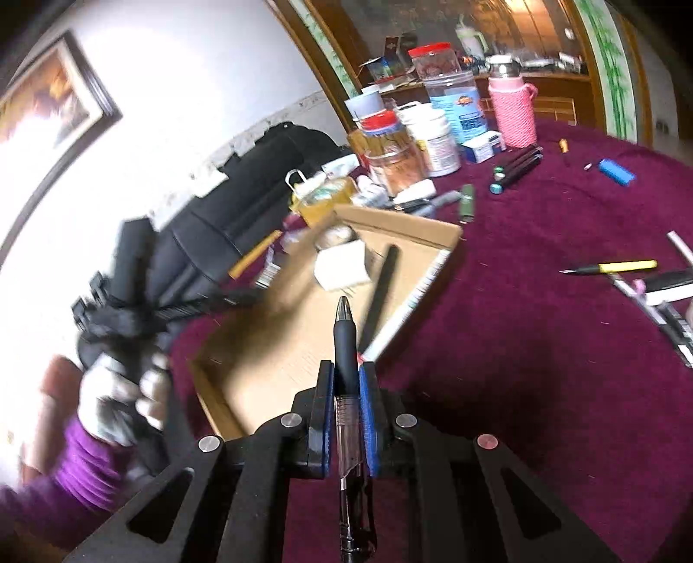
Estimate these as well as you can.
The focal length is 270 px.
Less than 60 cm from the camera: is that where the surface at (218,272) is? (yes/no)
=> No
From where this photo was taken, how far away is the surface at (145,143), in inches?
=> 37 in
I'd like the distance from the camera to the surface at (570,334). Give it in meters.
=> 0.16 m
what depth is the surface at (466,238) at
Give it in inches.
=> 11 in
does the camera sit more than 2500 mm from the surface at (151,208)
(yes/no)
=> No
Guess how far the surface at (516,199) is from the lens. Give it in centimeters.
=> 28 cm
